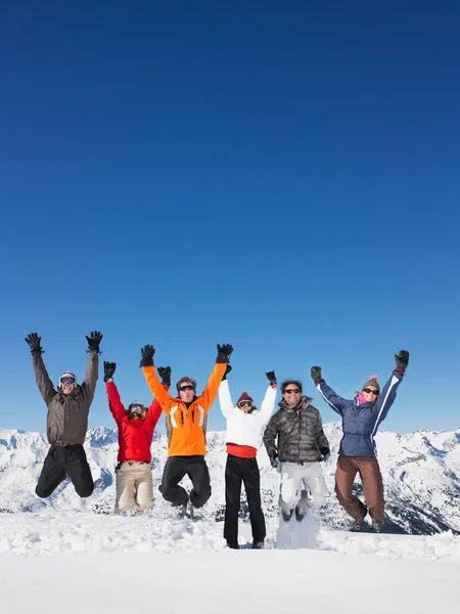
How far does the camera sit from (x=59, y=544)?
8.18 meters

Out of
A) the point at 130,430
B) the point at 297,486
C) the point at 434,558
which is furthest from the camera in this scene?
the point at 130,430

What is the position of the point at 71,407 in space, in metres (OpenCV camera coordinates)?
(-3.47, 2.20, 11.55)

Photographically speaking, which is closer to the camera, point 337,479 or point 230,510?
point 230,510

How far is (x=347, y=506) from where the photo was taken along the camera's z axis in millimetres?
11844

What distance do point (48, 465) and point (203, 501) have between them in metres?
3.46

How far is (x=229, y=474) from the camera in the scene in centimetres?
995

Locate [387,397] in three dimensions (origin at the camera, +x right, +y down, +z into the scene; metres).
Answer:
(3.51, 2.01, 11.77)

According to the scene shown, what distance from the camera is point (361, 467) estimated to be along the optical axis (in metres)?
11.7

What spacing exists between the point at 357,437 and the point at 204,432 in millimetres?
3399

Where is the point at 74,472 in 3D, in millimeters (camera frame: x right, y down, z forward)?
(-3319, 3515, 11266)

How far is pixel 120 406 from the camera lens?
41.7 feet

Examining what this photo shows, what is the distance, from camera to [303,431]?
418 inches

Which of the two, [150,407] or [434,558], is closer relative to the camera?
[434,558]

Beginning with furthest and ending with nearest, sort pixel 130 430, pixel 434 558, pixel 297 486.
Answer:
pixel 130 430 → pixel 297 486 → pixel 434 558

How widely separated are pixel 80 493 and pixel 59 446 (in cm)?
117

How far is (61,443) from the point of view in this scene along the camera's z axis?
1141 cm

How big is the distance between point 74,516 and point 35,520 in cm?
109

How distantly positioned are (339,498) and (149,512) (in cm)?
451

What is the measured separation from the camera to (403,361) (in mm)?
11648

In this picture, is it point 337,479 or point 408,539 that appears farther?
point 337,479

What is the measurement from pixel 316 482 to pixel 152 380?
397 centimetres

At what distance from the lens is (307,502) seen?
33.8 feet
